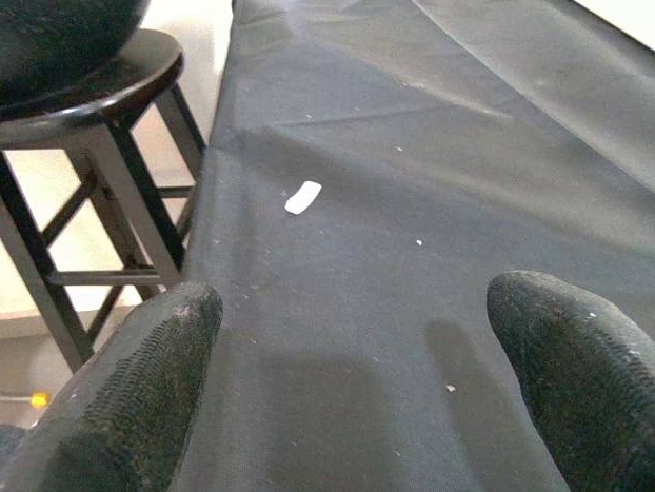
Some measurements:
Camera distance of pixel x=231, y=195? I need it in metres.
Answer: Pixel x=231, y=195 appears at a camera distance of 0.21 m.
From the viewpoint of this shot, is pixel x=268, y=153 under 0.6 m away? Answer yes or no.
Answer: yes
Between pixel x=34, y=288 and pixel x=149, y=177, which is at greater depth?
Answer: Depth comparison of pixel x=34, y=288 and pixel x=149, y=177: the farther is pixel x=34, y=288.
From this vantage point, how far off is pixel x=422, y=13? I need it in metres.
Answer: The z-distance from the camera to pixel x=422, y=13 is 0.41 m.
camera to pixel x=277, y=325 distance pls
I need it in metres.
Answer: Seen from the camera, pixel x=277, y=325 lies at a depth of 0.16 m.
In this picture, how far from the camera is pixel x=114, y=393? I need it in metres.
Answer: The z-distance from the camera to pixel x=114, y=393 is 0.06 m.
